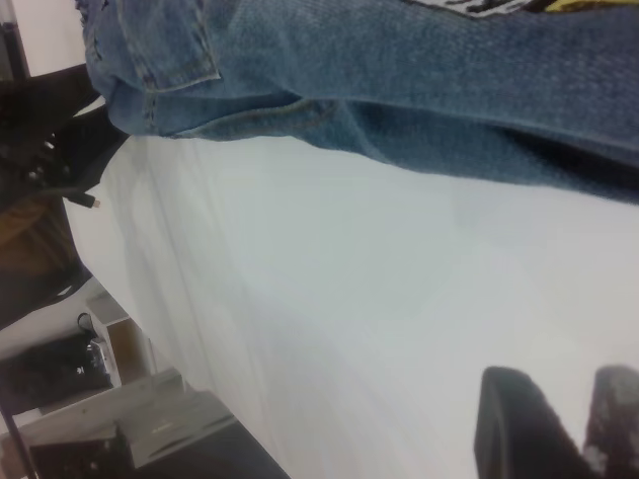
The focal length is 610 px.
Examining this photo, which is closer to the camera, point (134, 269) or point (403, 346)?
point (403, 346)

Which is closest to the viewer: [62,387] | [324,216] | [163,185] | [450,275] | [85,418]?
[450,275]

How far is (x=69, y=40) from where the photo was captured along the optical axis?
525 mm

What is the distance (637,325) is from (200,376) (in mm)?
415

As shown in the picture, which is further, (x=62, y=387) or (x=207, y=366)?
(x=62, y=387)

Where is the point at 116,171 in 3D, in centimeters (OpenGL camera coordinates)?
(-17.4, 5.8, -53.0)

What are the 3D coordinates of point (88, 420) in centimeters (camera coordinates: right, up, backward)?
(-51.7, -40.7, -138.6)

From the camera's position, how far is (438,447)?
252mm

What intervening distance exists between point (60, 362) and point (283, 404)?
3.114 meters

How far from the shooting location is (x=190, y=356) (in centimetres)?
52.6

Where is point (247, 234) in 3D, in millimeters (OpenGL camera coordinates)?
(-40, 3, -345)

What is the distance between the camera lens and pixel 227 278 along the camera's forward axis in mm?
394

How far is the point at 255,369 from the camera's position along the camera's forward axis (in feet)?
1.318

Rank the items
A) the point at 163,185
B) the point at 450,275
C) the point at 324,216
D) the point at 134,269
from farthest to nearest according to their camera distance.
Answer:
the point at 134,269 > the point at 163,185 > the point at 324,216 > the point at 450,275

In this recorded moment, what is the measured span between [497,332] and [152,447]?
1203 mm

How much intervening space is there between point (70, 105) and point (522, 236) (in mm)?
286

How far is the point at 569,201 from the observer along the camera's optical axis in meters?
0.164

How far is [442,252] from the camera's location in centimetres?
21.2

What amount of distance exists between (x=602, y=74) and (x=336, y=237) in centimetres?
16.0

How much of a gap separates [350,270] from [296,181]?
0.161 feet

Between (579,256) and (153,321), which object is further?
(153,321)

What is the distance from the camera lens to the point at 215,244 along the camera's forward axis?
0.392m

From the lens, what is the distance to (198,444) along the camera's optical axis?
4.213 ft
